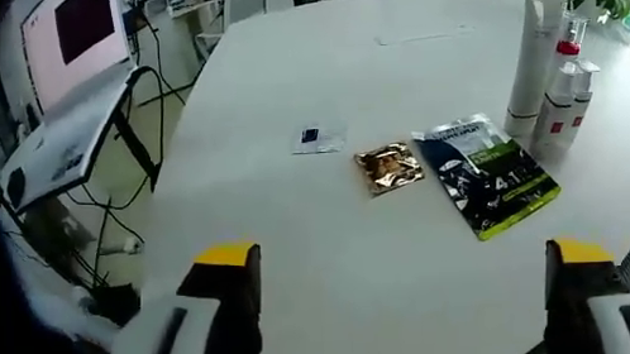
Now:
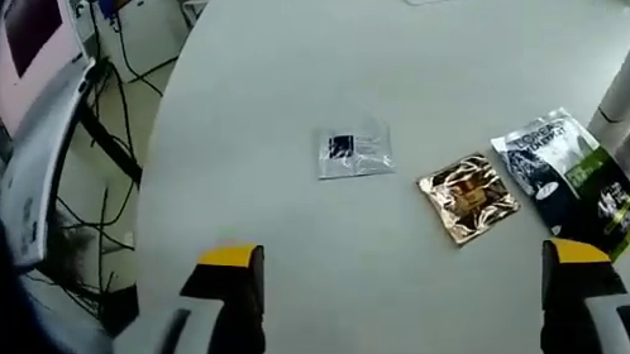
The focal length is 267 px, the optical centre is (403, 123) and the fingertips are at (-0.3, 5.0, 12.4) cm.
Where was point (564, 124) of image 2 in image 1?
[480, 123]
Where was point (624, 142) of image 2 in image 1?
[531, 133]
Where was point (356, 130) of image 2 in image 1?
[322, 126]
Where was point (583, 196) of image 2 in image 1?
[484, 171]
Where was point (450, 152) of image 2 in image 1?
[384, 140]
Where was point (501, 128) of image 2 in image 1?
[427, 127]
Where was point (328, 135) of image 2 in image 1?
[302, 129]
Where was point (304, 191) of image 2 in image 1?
[281, 161]
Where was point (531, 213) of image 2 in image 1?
[435, 179]
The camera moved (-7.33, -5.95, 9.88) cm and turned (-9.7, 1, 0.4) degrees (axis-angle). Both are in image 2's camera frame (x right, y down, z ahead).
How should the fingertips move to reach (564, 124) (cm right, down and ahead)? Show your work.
Match in image 1: (480, 123)
Lens distortion: too large to triangulate
Depth by eye ≈ 24.6 cm
Right of the camera ≈ 17.1 cm
Down from the camera ≈ 0.1 cm
From the fingertips = (right, down, depth) - fingertips = (17.1, 0.1, 24.6) - (-0.3, 5.0, 12.4) = (17.4, -4.9, 12.2) cm
Is that point where the fingertips would close? no
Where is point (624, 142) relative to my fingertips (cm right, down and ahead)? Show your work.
Match in image 1: (531, 133)
Lens distortion: too large to triangulate
Depth by eye ≈ 20.4 cm
Right of the camera ≈ 22.7 cm
Down from the camera ≈ 1.9 cm
From the fingertips = (right, down, depth) - fingertips = (22.7, 1.9, 20.4) - (-0.3, 5.0, 12.4) = (23.0, -3.1, 8.0) cm
Is that point where the fingertips would close? no
